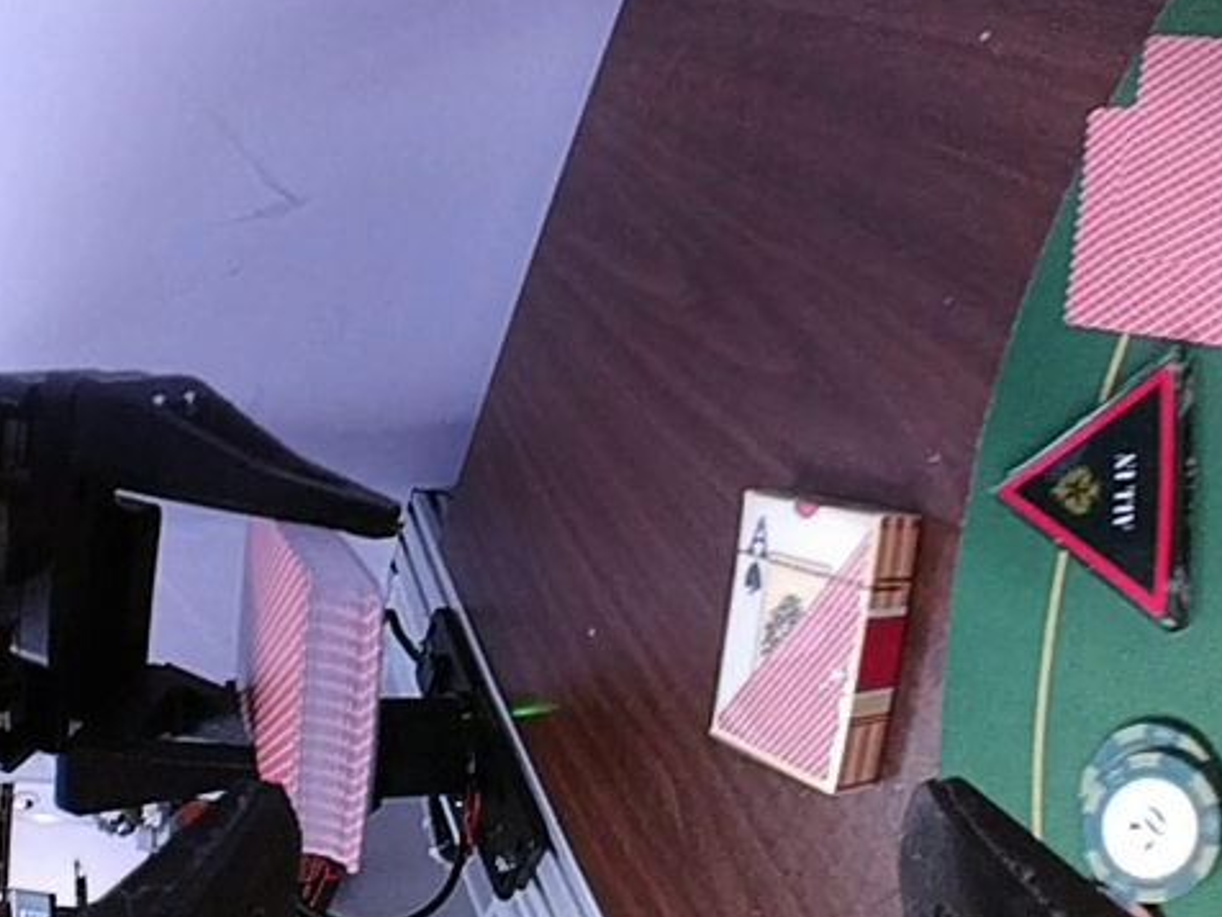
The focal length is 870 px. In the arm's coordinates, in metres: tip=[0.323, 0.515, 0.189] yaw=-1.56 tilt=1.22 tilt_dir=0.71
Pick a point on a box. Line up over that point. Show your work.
Box: pixel (825, 568)
Where the gripper would land: (1183, 717)
Error right in the picture ≈ -0.104 m
Error up in the picture ≈ 0.059 m
Picture right, in the arm's axes = (cos(yaw), sin(yaw)) = (cos(-1.56), sin(-1.56)) = (0.011, -1.000)
Picture up, in the arm's axes = (-sin(yaw), cos(yaw)) = (1.000, 0.011)
Move = error right × picture right + error up × picture up = -0.104 × (0.011, -1.000) + 0.059 × (1.000, 0.011) = (0.058, 0.105) m
Goal = tip + move = (0.323, 0.515) + (0.058, 0.105) = (0.381, 0.620) m
Length of the move = √(0.058² + 0.105²) = 0.120 m
Lined up to begin with (within 0.02 m)? 0.120 ≥ 0.02, so no
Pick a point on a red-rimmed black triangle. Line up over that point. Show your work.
Red-rimmed black triangle: pixel (1105, 491)
Where the gripper would land: (1183, 717)
Error right in the picture ≈ -0.008 m
Error up in the picture ≈ 0.060 m
Picture right, in the arm's axes = (cos(yaw), sin(yaw)) = (cos(-1.56), sin(-1.56)) = (0.011, -1.000)
Picture up, in the arm's axes = (-sin(yaw), cos(yaw)) = (1.000, 0.011)
Move = error right × picture right + error up × picture up = -0.008 × (0.011, -1.000) + 0.060 × (1.000, 0.011) = (0.060, 0.009) m
Goal = tip + move = (0.323, 0.515) + (0.060, 0.009) = (0.383, 0.524) m
Length of the move = √(0.060² + 0.009²) = 0.061 m
Lined up to begin with (within 0.02 m)? 0.061 ≥ 0.02, so no
